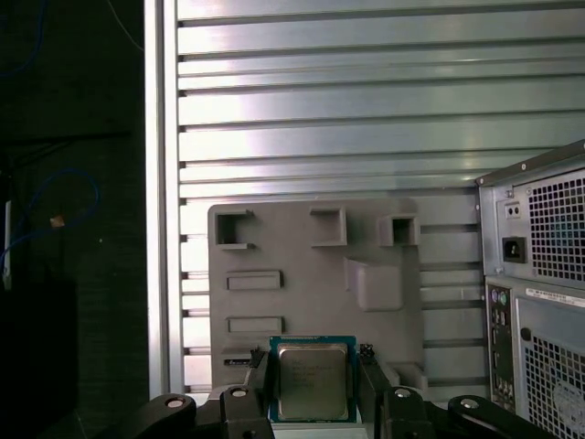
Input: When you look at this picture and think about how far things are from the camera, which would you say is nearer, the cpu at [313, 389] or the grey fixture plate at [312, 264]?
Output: the cpu
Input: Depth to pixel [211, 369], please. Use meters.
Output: 0.38 m
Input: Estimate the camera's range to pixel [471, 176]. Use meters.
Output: 0.38 m
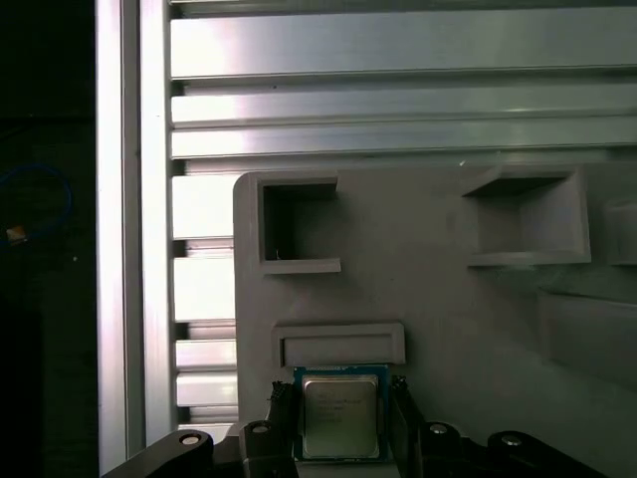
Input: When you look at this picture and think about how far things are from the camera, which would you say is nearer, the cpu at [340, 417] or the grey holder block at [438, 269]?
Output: the cpu
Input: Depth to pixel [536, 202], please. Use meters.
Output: 0.17 m
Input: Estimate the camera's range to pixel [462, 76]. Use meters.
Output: 0.20 m
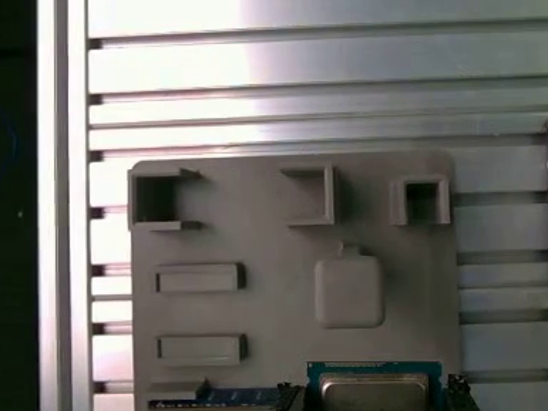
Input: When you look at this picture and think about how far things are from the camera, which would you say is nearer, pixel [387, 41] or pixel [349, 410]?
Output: pixel [349, 410]
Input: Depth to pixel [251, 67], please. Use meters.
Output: 0.39 m
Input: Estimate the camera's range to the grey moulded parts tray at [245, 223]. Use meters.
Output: 0.39 m
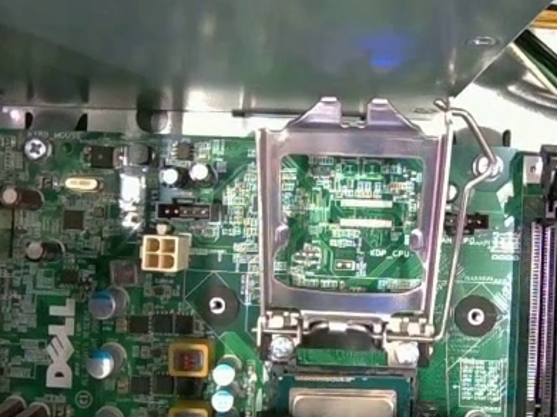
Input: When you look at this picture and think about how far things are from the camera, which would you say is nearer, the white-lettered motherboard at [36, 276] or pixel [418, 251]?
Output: pixel [418, 251]
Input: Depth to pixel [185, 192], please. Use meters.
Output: 0.17 m
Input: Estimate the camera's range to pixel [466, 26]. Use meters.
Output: 0.09 m
